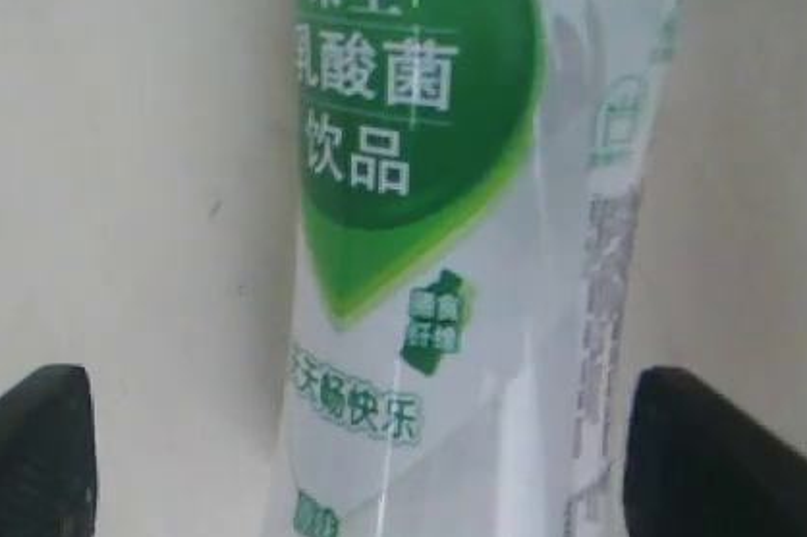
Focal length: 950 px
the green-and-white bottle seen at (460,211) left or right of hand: right
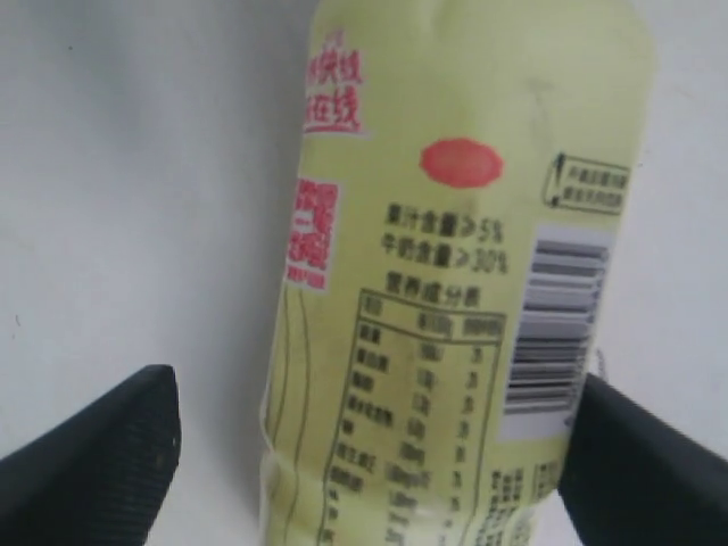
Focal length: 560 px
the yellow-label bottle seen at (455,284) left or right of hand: right
